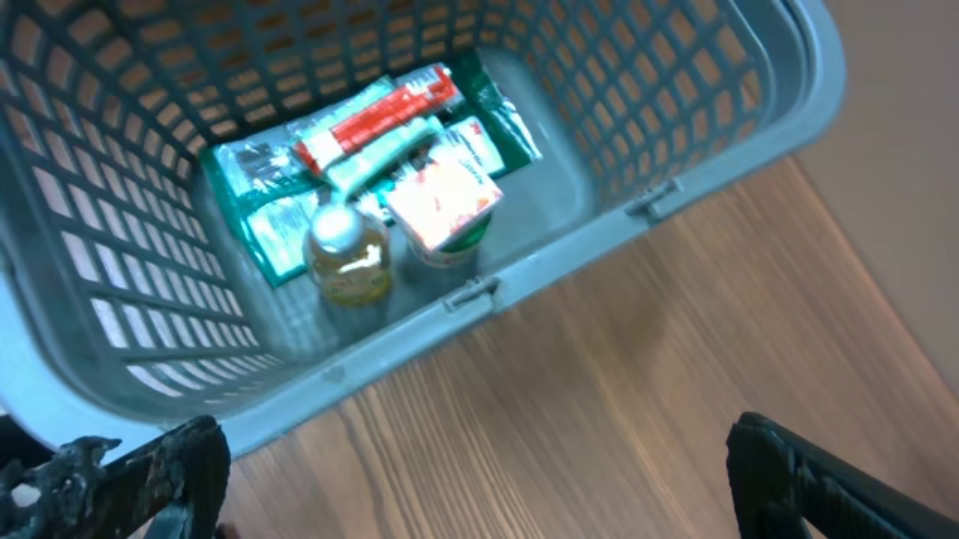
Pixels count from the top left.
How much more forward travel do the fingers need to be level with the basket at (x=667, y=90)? Approximately 0.328 metres.
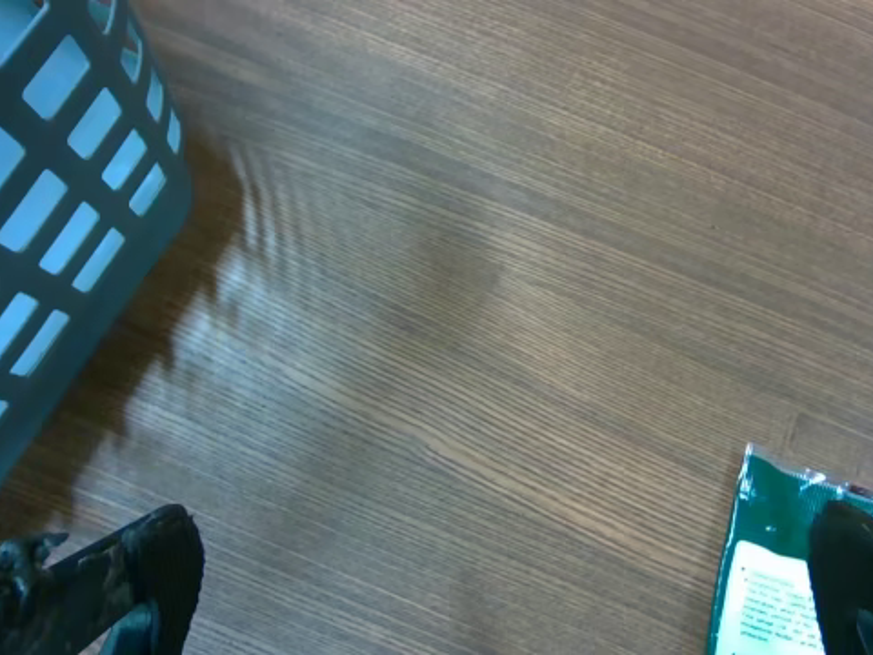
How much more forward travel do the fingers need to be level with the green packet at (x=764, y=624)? Approximately 0.103 metres.
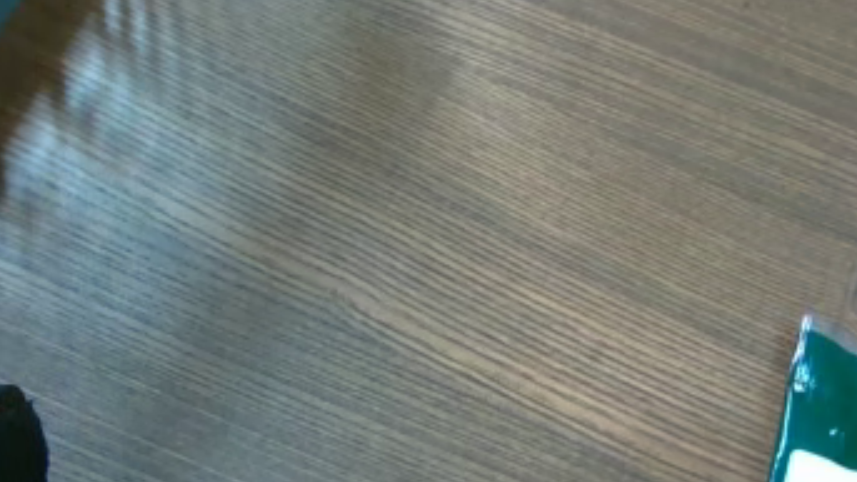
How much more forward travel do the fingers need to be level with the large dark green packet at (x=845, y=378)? Approximately 0.141 metres.
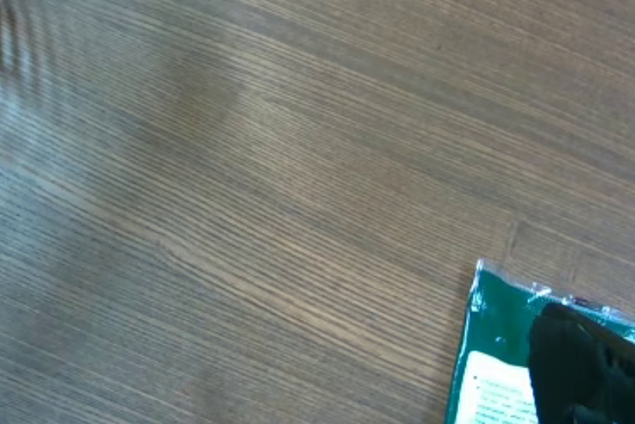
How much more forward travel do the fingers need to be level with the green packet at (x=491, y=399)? Approximately 0.109 metres.
